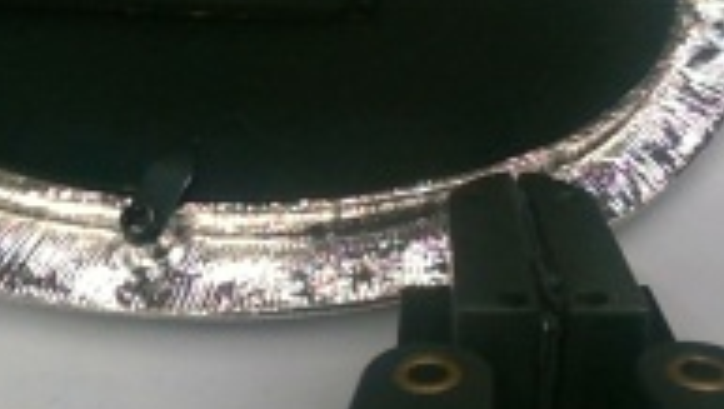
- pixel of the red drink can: Not found
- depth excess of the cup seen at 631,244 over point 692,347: Cup not visible
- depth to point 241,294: 3.7 inches
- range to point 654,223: 4.3 inches
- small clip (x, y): 159,193
